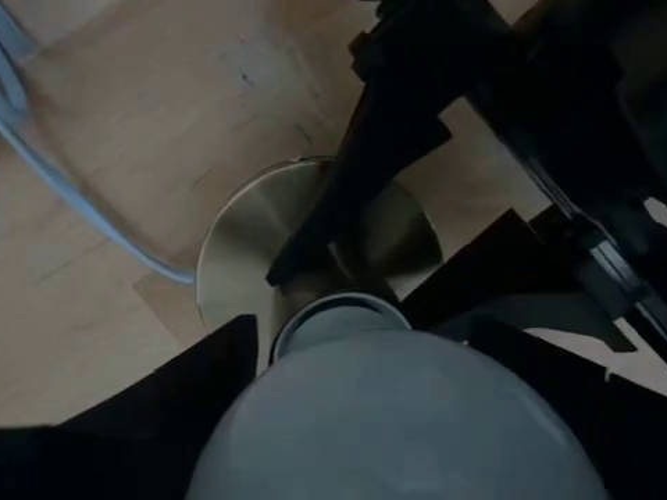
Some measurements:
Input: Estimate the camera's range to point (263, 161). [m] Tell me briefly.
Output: Roughly 0.169m.
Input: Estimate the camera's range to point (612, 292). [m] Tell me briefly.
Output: Roughly 0.120m.
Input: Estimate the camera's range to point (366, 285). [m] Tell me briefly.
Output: Roughly 0.119m.
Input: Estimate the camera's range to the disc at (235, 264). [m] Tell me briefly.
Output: Roughly 0.168m.
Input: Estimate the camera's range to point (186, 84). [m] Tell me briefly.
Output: Roughly 0.159m.
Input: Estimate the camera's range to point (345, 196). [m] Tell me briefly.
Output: Roughly 0.117m.
